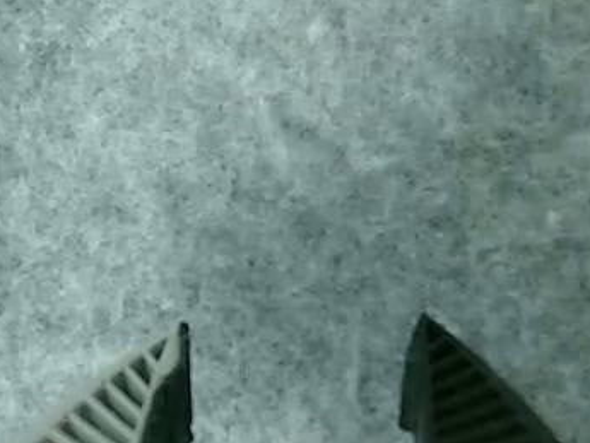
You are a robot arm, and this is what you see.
Query: How far is the spot at (141, 401) from where the picture was taken?
Result: 0.105 meters.
Query: Kindly provide the distance between the spot at (359, 397) and the spot at (580, 351).
Result: 0.036 meters.
Query: I need to know: is the spot at (454, 231) over 0.22 meters from the camera? Write 1 for yes and 0 for no.
Result: 0
Query: How far off is the spot at (575, 276) from the spot at (454, 231)?
Result: 0.020 meters.
Query: What depth would a depth sensor at the camera report for the spot at (151, 291)?
Result: 0.127 meters.
Query: Please report the distance between the lens and the spot at (580, 351).
Result: 0.125 meters.
Query: I need the actual distance from the spot at (141, 401) to the spot at (41, 163), not the on-screen one.
Result: 0.046 meters.
